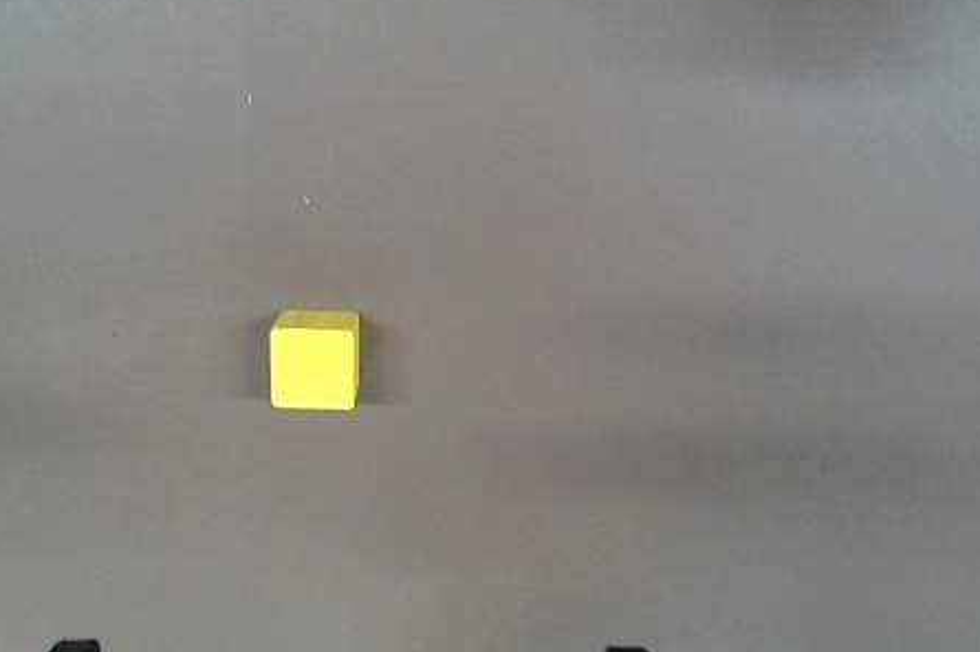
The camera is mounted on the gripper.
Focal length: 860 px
(1) From the camera, how far is the small bright-yellow cube at x=311, y=342? Report lengths in centimetres. Round it. Format: JSON
Solution: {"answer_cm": 49}
(2) Measure the width of the small bright-yellow cube at x=311, y=342 from the image. Report lengths in centimetres. Round it. Format: JSON
Solution: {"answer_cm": 5}
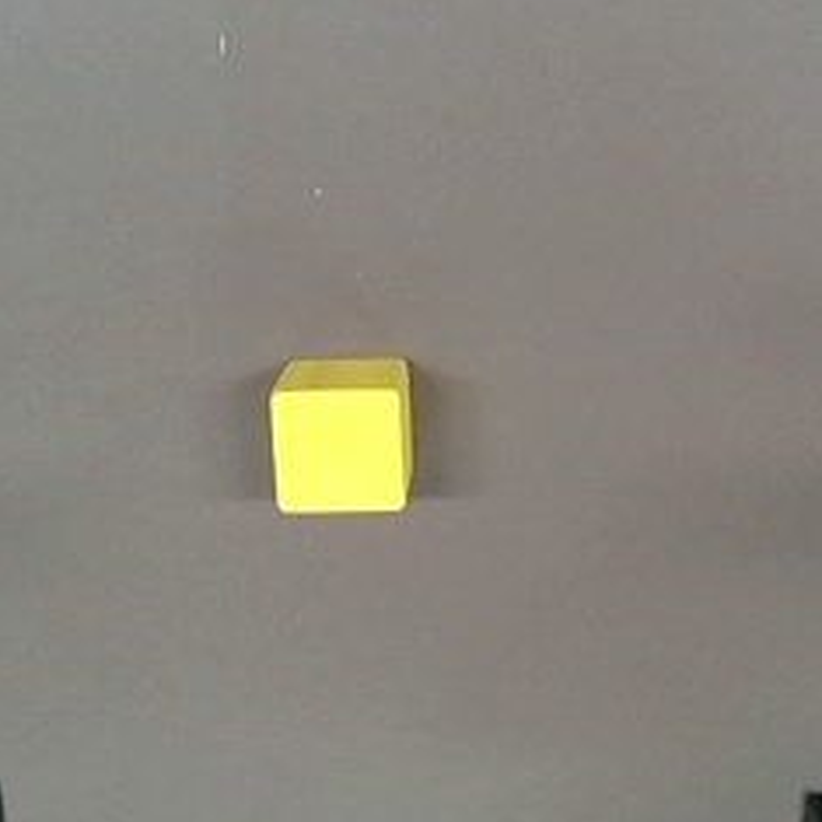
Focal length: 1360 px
(3) From the camera, how far is the small bright-yellow cube at x=337, y=407? Report lengths in centimetres. Round it. Format: JSON
Solution: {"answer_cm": 51}
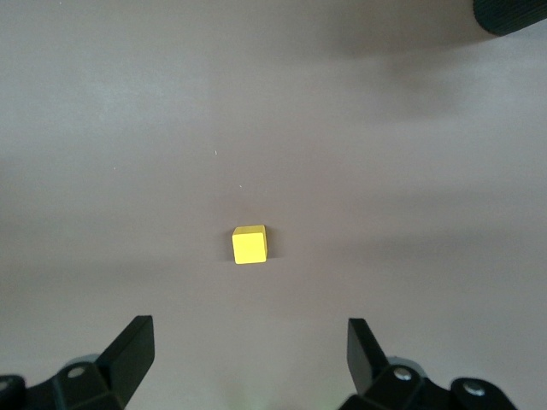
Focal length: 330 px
(4) From the camera, how far is the small bright-yellow cube at x=248, y=238? Report lengths in centimetres. Round it. Format: JSON
Solution: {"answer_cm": 51}
